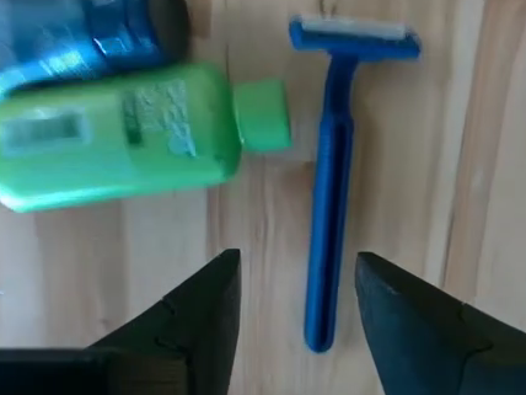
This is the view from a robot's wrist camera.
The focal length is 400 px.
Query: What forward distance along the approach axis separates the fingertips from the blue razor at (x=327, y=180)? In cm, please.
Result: I'd say 3.3 centimeters.
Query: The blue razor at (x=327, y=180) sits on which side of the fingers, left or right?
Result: Right, I think.
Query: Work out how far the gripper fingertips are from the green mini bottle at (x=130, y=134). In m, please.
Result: The fingertips are 0.064 meters from the green mini bottle at (x=130, y=134).
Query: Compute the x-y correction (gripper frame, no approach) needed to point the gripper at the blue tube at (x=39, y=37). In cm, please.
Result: To line the gripper up with the blue tube at (x=39, y=37) in its own frame, it should move 7.5 centimeters left and 6.2 centimeters up.
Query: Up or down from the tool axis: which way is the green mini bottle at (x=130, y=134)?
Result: In the tool frame, pointing straight at the green mini bottle at (x=130, y=134) requires the gripper to move up.
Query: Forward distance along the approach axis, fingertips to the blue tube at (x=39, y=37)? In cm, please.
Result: 2.9 centimeters in the pointing direction.
